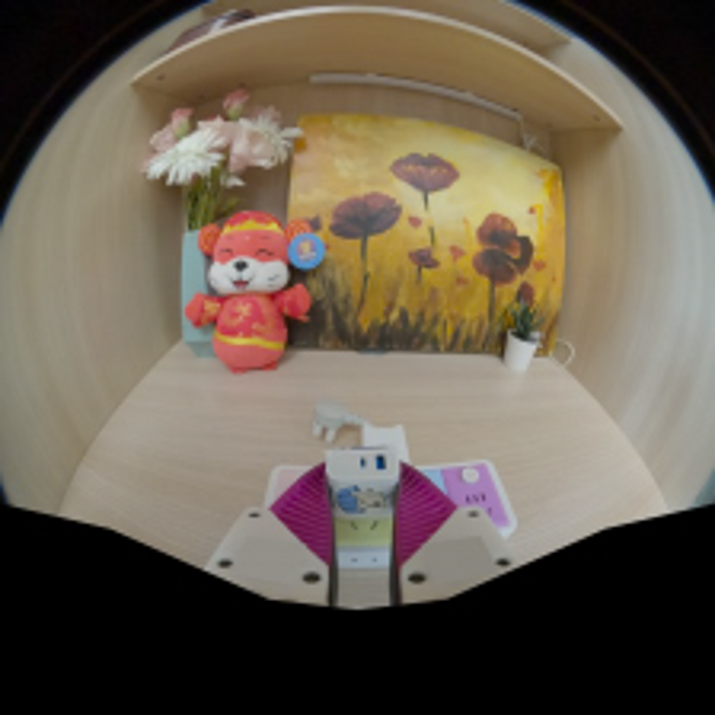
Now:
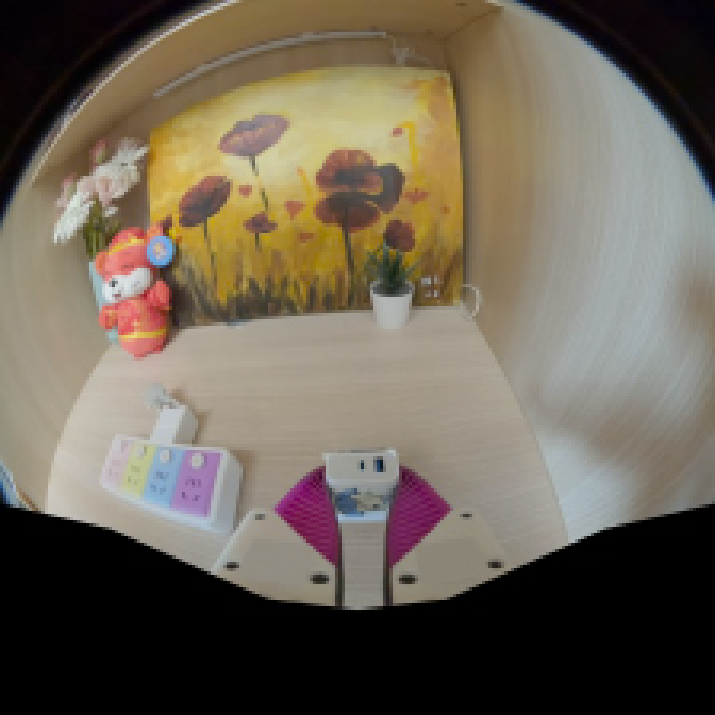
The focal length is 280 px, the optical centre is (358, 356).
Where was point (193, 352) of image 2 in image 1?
[330, 375]
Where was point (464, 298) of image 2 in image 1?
[555, 351]
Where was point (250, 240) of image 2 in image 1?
[411, 272]
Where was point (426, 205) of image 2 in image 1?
[543, 274]
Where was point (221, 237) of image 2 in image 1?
[381, 260]
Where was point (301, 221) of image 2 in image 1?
[460, 266]
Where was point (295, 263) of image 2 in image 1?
[448, 303]
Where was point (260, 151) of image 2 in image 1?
[433, 190]
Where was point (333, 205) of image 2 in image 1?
[486, 259]
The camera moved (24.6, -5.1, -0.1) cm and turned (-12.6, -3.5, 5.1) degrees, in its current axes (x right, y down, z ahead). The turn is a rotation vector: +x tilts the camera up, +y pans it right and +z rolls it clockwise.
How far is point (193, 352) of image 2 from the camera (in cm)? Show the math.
Same point in image 1: (330, 375)
Lens distortion: too large to triangulate
Depth ≈ 38.9 cm
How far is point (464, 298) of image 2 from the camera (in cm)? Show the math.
Same point in image 1: (555, 351)
Lens distortion: too large to triangulate
Depth ≈ 41.3 cm
